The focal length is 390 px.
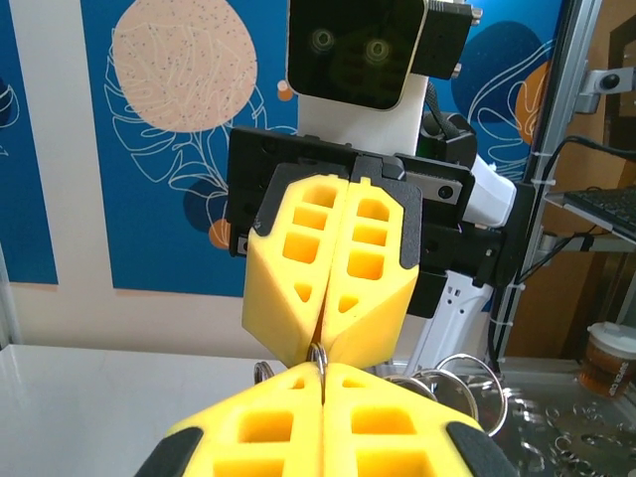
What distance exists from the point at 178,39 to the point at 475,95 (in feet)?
1.65

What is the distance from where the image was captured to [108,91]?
0.66m

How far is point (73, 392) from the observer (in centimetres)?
68.7

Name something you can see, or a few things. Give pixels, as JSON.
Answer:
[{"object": "keyring", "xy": [318, 355]}]

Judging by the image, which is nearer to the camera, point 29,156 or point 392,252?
point 392,252

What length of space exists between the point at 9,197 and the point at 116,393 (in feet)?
1.37

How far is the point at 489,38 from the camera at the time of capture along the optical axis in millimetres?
628

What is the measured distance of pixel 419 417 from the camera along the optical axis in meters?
0.07

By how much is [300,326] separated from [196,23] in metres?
0.67

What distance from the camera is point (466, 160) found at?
28.0 centimetres

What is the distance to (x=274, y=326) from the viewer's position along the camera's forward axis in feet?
0.35

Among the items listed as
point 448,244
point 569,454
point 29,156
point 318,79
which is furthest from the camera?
point 29,156

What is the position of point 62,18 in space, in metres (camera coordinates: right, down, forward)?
(-0.411, -0.352, 0.620)

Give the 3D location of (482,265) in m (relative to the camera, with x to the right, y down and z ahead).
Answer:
(0.193, 0.033, 0.460)

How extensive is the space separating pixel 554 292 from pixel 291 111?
81.3 centimetres

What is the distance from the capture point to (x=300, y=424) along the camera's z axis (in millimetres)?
65

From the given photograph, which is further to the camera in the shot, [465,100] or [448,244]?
[465,100]

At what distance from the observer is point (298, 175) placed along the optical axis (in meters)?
0.14
